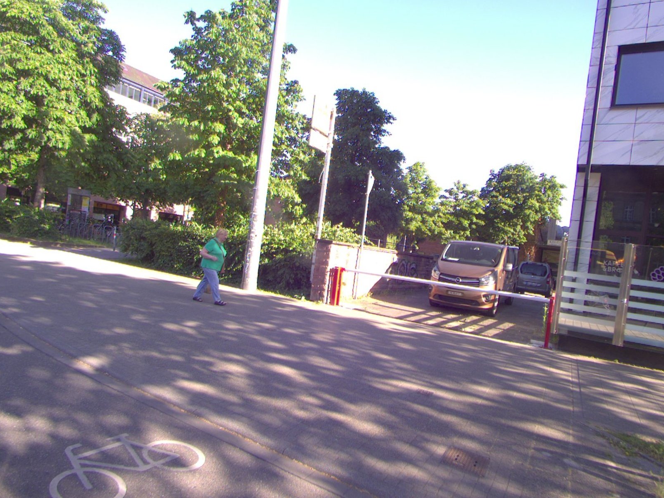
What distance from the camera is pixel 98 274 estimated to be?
38.1ft

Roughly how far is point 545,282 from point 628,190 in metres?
9.97

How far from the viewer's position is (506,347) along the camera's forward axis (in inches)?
292

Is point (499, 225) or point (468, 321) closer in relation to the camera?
point (468, 321)

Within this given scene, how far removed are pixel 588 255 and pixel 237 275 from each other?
1035 centimetres

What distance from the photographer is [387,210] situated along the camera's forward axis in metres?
22.2

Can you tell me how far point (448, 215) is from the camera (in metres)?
34.1

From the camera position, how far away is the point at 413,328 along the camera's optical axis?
8.45m

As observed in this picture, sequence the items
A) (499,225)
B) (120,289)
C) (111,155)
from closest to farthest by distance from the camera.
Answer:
(120,289) → (111,155) → (499,225)

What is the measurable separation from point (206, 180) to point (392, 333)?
1002 cm

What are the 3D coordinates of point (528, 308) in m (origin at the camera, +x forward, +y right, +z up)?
(13.27, 6.61, -1.90)

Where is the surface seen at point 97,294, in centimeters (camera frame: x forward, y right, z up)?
(852, -467, -88)

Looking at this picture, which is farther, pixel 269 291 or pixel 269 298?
pixel 269 291

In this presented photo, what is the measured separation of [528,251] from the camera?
37409 mm

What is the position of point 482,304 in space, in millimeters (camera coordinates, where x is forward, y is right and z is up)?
(10309, 3880, -1390)

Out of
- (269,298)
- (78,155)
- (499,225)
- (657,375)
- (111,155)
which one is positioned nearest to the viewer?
(657,375)

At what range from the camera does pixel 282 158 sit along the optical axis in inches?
581

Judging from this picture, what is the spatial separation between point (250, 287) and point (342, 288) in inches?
101

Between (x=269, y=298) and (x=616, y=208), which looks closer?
(x=269, y=298)

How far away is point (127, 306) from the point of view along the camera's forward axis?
7.62 m

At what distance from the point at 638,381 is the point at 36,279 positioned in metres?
12.0

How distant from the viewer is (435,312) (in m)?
10.8

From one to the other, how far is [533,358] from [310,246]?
681 centimetres
